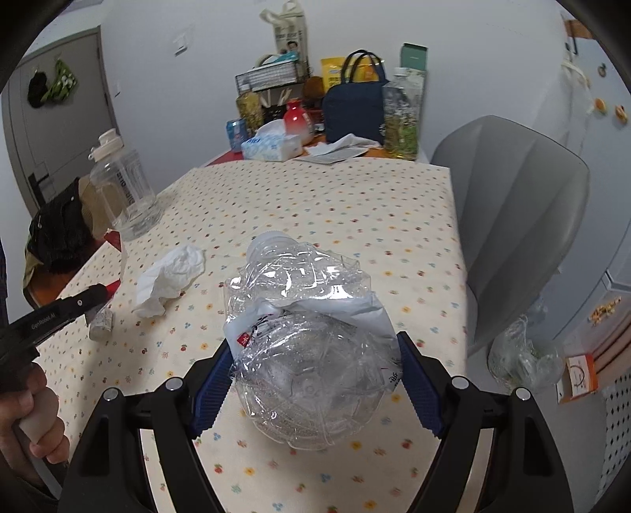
### Farther one, the torn white label at (342, 307) or point (146, 287)?
Looks like point (146, 287).

### How far back from the lens is point (496, 200)?
Maybe 47.3 centimetres.

### Of point (295, 63) and point (361, 411), which is a longer way from the camera?
Point (295, 63), it's more distant.

### Determine whether point (438, 133) is positioned at a distance of less than 32 centimetres from the camera. Write 1 for yes and 0 for no.
0

